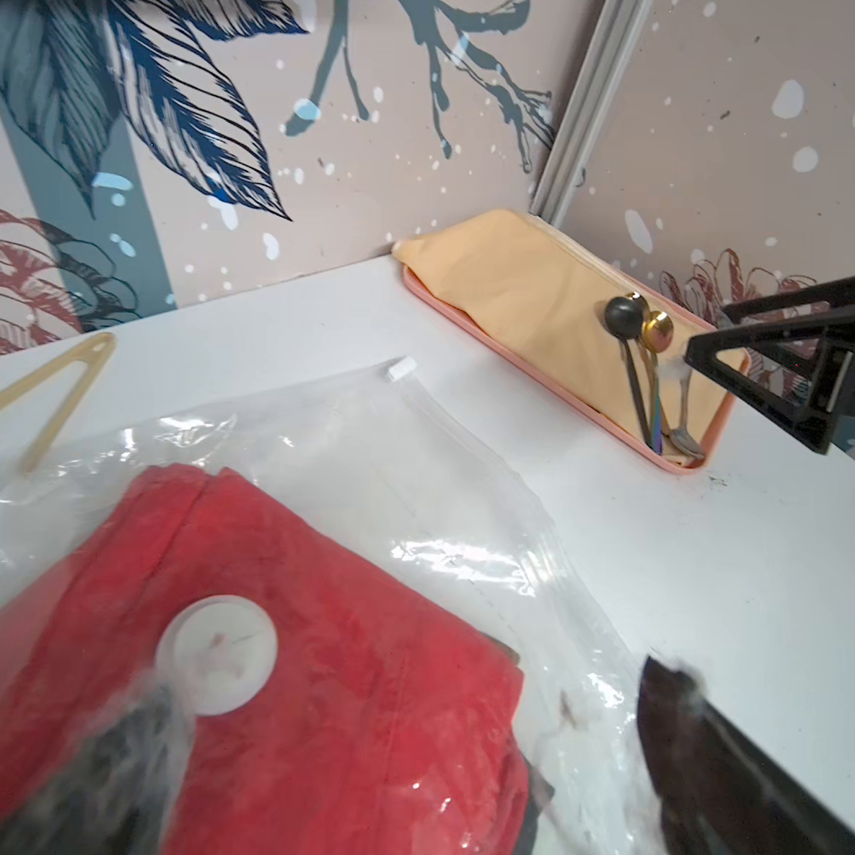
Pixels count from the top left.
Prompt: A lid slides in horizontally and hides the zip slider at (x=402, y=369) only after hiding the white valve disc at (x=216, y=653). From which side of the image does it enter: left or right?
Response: left

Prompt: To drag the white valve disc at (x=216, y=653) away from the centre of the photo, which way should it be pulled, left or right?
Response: left

